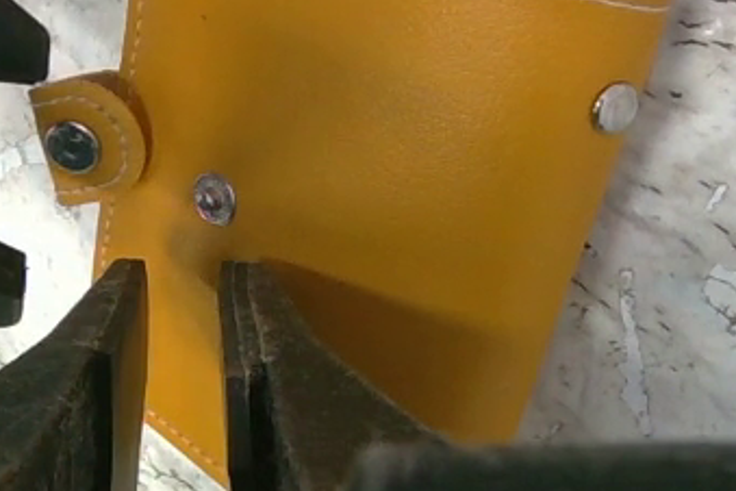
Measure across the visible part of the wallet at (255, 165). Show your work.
True span ~ 8.8 cm
Edges: (37, 88), (569, 276)
Span in pixels = sqrt((569 - 37)**2 + (276 - 88)**2) = 564 px
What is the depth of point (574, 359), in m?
0.136
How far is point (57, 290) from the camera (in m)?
0.218
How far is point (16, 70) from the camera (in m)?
0.155
